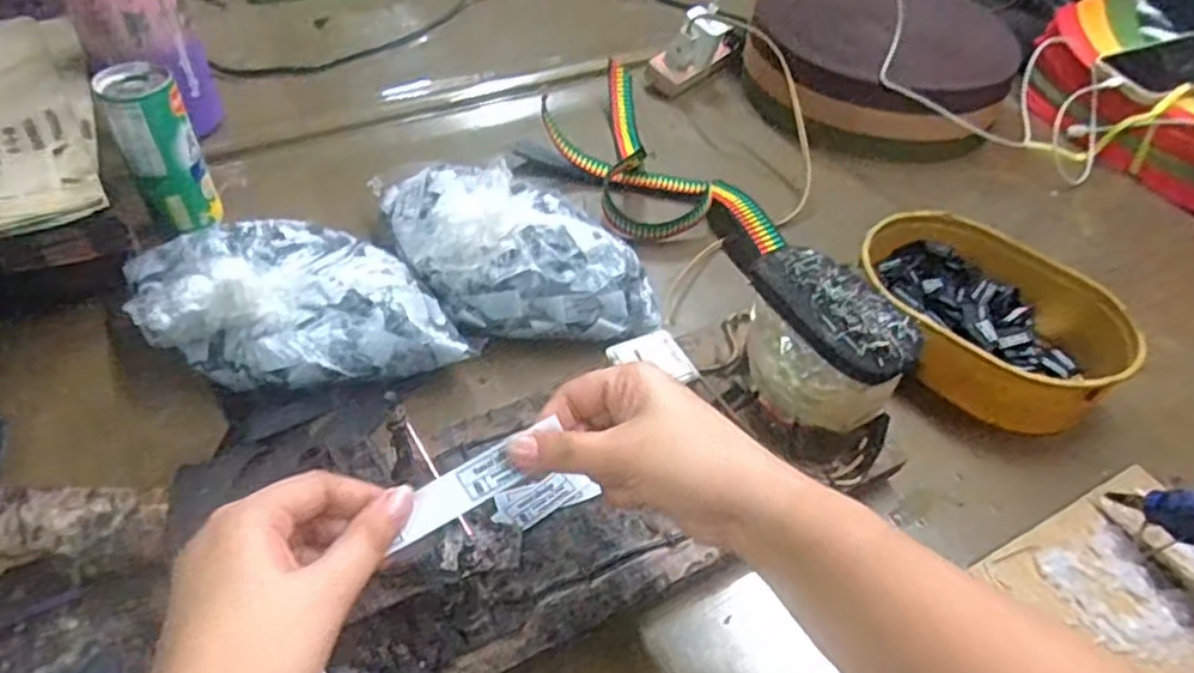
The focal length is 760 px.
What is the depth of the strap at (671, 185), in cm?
68.6
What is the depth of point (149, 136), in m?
0.553
